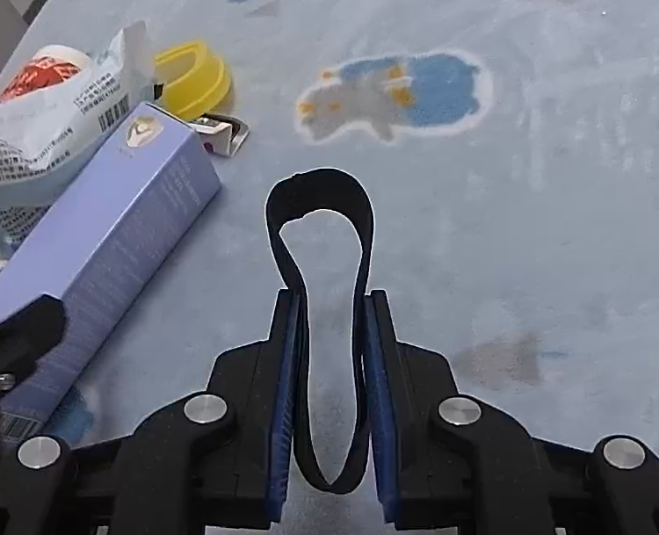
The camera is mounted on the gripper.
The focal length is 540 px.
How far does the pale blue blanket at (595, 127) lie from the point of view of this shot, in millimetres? 184mm
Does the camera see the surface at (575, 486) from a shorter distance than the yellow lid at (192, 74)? yes
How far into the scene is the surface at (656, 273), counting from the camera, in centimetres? 15.1cm
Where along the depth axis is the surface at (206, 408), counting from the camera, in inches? 3.2in
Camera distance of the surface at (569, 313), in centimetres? 15.7cm
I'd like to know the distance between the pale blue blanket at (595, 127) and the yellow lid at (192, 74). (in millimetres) 183mm
